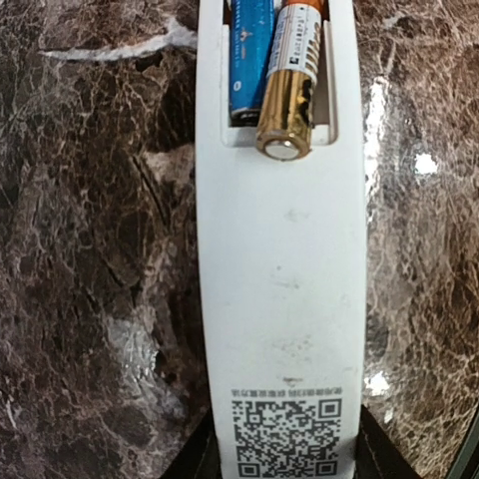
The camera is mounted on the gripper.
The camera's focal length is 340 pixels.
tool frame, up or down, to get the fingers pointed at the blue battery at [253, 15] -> up
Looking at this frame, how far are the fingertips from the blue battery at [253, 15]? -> 10.8 cm
